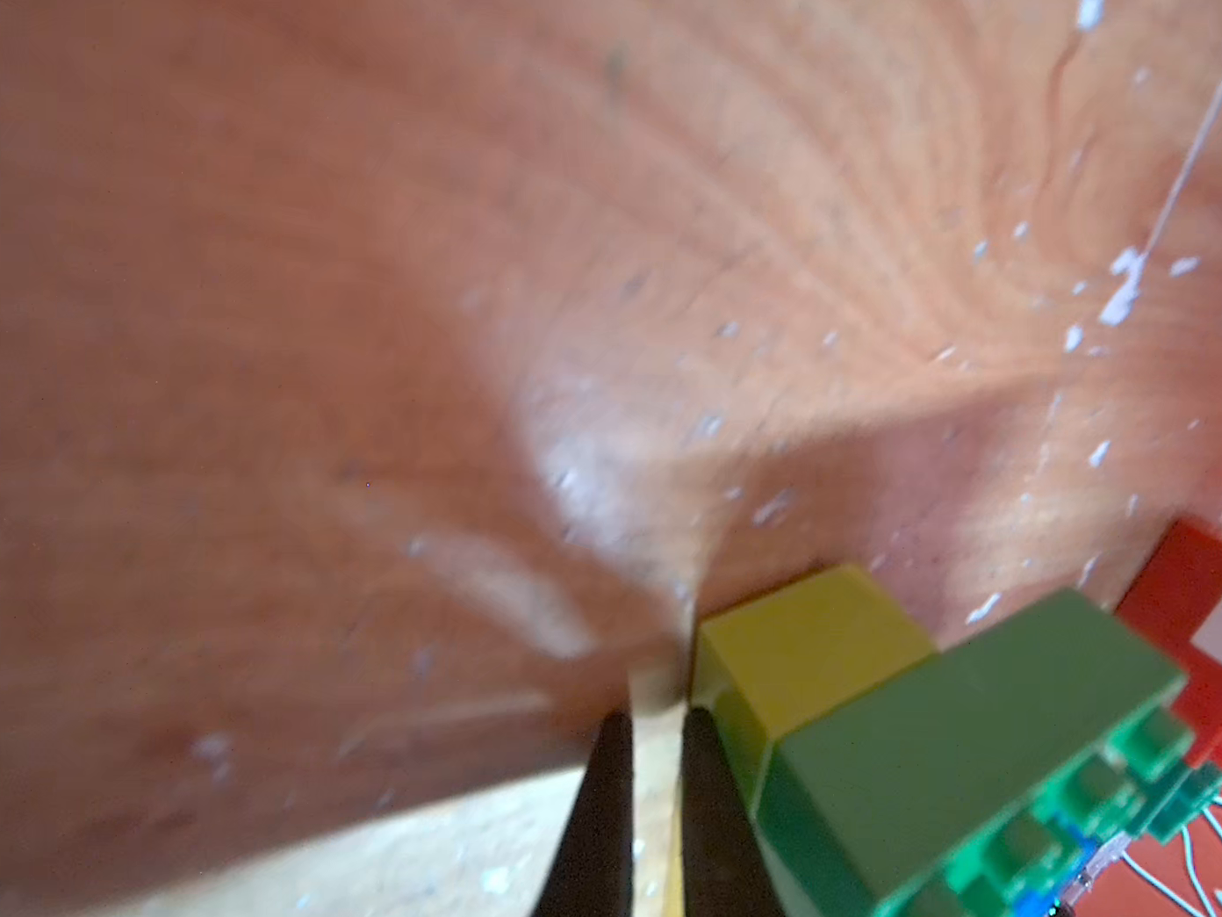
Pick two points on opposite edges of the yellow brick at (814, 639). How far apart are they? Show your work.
Actual size ≈ 3.4 cm
Opposite edges: (715, 721), (879, 587)
Apparent size = √((879 - 715)² + (721 - 587)²) = 212 px
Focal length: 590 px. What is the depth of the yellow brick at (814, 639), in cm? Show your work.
Distance from the camera = focal length · actual size / apparent size = 590 · 3.4 / 212 = 9.5 cm
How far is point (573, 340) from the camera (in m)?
0.06
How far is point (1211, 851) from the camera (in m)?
0.57
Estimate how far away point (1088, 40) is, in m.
0.08
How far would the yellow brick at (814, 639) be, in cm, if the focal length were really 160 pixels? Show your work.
Distance from the camera = focal length · actual size / apparent size = 160 · 3.4 / 212 = 2.6 cm
